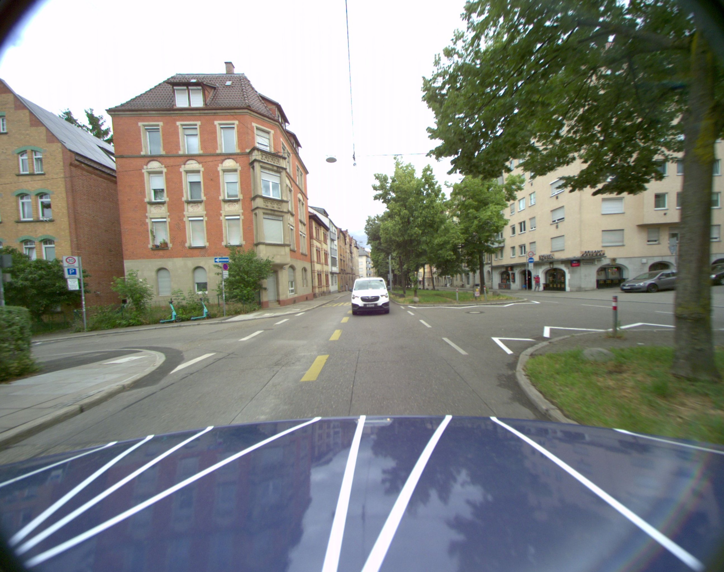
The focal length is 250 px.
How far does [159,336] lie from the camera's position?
10656 mm

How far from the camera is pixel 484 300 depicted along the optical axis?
533 inches

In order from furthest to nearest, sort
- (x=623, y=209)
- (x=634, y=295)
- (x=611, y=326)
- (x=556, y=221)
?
(x=556, y=221) → (x=623, y=209) → (x=634, y=295) → (x=611, y=326)

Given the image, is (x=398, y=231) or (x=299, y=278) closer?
(x=398, y=231)

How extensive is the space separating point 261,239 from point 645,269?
3115cm

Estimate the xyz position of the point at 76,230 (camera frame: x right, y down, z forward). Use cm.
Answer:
(-1970, -398, 1743)

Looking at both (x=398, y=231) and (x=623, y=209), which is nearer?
(x=398, y=231)

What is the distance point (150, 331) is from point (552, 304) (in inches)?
741

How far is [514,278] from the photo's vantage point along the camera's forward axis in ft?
109

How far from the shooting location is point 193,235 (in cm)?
1782

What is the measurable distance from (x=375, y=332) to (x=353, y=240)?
231 feet

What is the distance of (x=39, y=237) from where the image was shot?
1734cm

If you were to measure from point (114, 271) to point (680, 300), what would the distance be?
2899 cm

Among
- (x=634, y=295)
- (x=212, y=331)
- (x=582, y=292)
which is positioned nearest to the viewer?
(x=212, y=331)

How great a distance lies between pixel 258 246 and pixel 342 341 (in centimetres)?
1279

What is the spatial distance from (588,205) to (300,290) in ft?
85.8

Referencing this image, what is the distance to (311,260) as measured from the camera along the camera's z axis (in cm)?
2818

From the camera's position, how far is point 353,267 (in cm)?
7623

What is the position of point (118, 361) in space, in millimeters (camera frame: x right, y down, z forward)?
(-6396, 1893, 6648)

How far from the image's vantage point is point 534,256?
2601 cm

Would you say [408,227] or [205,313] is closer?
[205,313]

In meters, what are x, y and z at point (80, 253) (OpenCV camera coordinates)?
(-19.61, -2.47, 17.62)

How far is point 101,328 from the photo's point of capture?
14.2 m
